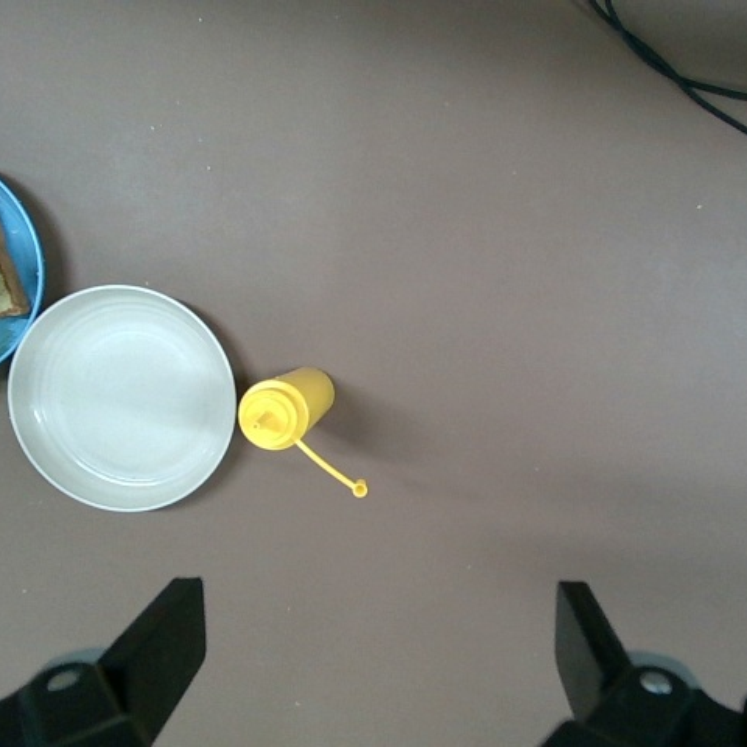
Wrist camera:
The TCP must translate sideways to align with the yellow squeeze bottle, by 8 centimetres left.
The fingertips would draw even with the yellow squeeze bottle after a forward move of 24 centimetres.
